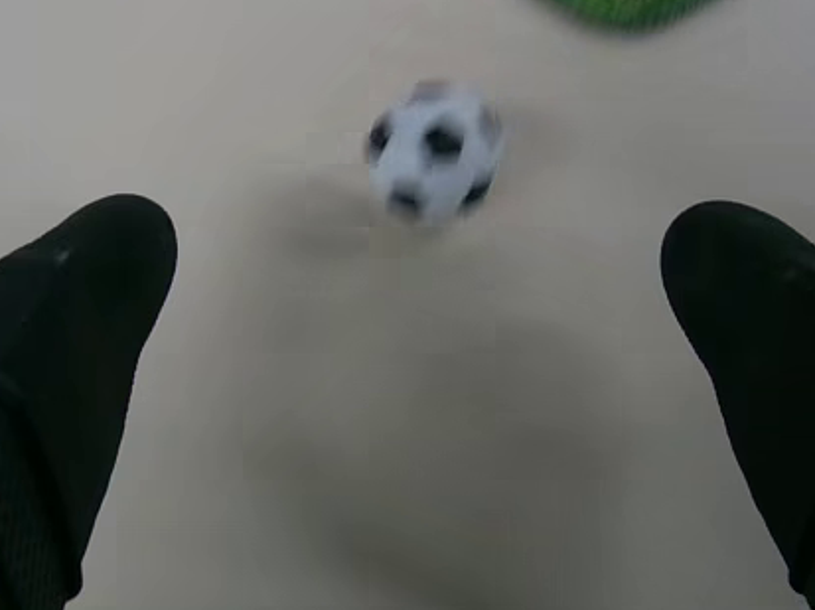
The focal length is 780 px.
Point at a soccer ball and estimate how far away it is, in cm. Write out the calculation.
Location: (433, 151)
Opposite edges: (383, 199), (490, 109)
Apparent size = √((490 - 383)² + (199 - 109)²) = 140 px
Physical size ≈ 2.5 cm
Depth = focal length · physical size / apparent size = 780 · 2.5 / 140 = 13.9 cm
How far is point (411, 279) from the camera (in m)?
0.126
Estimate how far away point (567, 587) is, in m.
0.095
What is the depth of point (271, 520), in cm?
9.7
